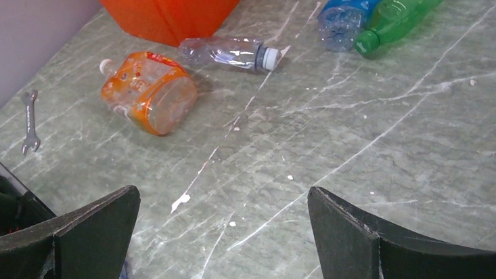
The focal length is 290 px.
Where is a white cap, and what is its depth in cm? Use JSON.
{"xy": [272, 57], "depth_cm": 44.1}
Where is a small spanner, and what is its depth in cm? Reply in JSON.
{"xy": [31, 143], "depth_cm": 54.2}
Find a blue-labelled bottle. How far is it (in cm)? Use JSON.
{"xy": [346, 13], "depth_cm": 43.3}
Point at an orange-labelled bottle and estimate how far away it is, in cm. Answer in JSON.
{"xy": [148, 89], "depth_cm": 43.7}
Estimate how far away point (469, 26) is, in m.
0.42
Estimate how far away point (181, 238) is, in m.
0.38
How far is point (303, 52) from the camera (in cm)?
47.4
